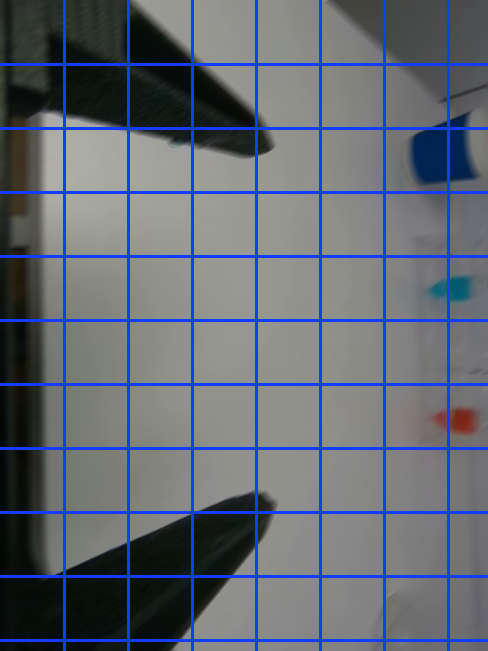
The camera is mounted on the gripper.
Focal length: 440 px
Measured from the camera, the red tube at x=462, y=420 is 0.479 metres away.
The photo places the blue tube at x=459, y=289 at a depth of 0.490 metres.
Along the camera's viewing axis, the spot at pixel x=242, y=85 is 0.297 metres out.
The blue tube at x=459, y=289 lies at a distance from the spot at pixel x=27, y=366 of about 0.449 metres.
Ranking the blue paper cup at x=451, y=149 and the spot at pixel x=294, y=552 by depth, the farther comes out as the blue paper cup at x=451, y=149.
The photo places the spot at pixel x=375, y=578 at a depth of 0.424 metres.
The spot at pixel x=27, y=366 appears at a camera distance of 0.213 metres.
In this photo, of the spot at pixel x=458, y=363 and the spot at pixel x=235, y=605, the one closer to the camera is the spot at pixel x=235, y=605.
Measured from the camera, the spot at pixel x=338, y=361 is 0.380 metres away.
